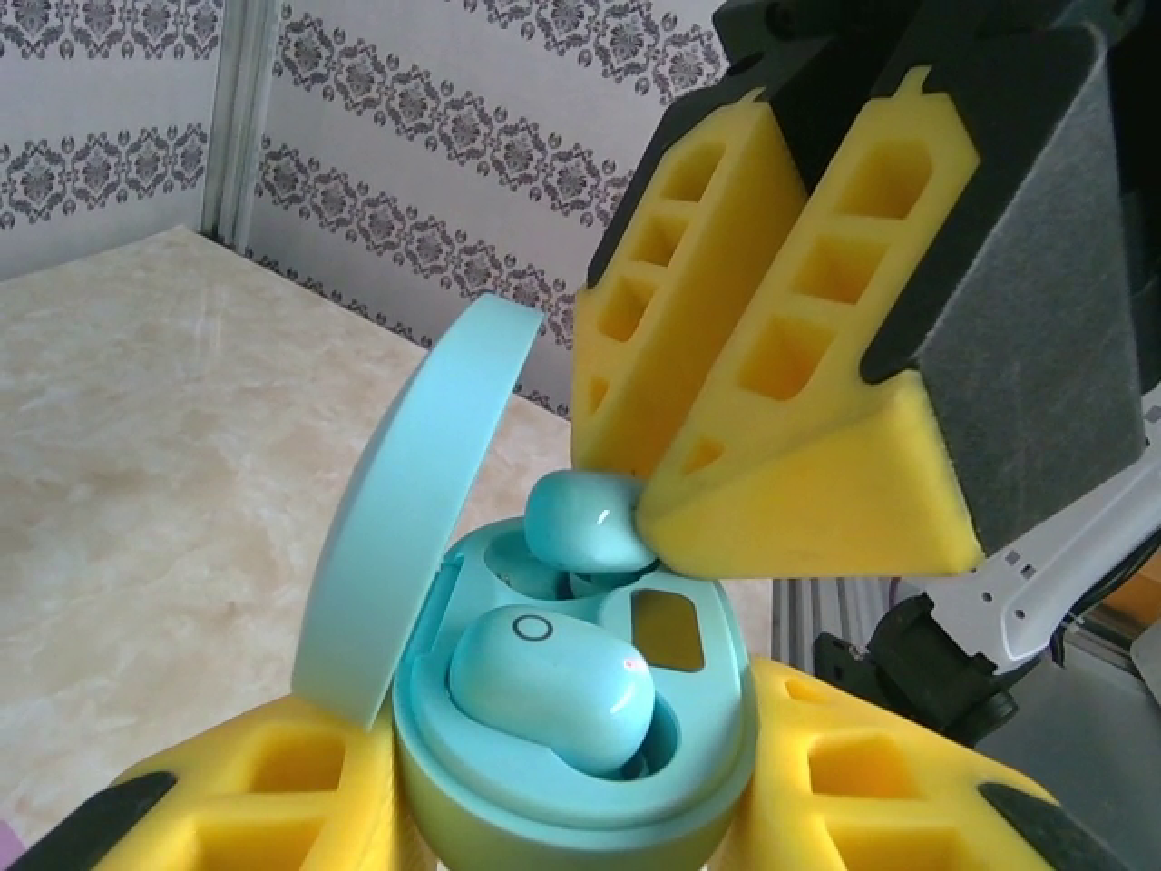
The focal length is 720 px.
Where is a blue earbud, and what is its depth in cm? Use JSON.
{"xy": [546, 679], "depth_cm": 6.9}
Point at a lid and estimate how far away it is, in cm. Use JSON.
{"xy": [412, 479], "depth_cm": 6.4}
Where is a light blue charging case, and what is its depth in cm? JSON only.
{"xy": [494, 799], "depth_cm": 6.4}
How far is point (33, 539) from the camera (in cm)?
41.3
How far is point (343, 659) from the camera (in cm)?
6.6
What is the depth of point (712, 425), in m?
0.089
